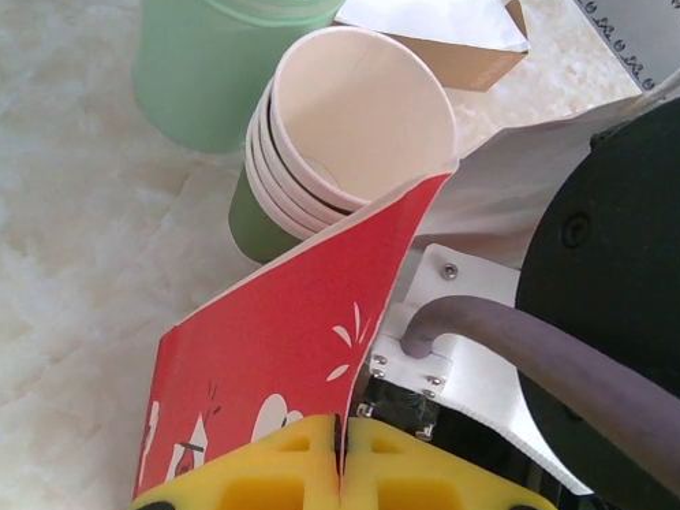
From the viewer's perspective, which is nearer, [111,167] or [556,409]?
[556,409]

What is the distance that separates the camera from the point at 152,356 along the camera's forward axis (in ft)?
1.04

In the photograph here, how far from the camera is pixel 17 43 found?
0.34 m

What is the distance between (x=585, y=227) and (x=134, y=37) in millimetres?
370

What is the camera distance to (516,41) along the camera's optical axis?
1.460 ft

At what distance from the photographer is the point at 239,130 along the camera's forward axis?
0.35m

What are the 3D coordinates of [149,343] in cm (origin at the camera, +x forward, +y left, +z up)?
(31.9, 11.4, -5.3)

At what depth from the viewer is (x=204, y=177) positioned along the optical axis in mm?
363

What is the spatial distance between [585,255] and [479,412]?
7.0 centimetres

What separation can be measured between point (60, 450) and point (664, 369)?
11.97 inches

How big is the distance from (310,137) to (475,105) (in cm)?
24.0

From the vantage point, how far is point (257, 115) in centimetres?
24.3

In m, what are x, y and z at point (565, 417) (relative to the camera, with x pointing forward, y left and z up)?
(0.083, -0.035, -0.025)

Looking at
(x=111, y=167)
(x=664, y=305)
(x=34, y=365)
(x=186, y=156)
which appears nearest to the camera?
(x=664, y=305)

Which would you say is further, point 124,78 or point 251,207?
point 124,78

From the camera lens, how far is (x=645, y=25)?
629mm

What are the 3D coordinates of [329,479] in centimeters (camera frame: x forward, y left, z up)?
(7.1, 0.1, -2.9)

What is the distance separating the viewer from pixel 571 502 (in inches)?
5.85

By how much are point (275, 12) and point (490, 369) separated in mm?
187

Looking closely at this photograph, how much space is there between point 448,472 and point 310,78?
218mm

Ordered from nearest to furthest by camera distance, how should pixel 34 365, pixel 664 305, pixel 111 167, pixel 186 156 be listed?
pixel 664 305 < pixel 34 365 < pixel 111 167 < pixel 186 156

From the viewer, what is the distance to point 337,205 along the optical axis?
8.95 inches

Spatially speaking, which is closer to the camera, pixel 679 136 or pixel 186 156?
pixel 679 136
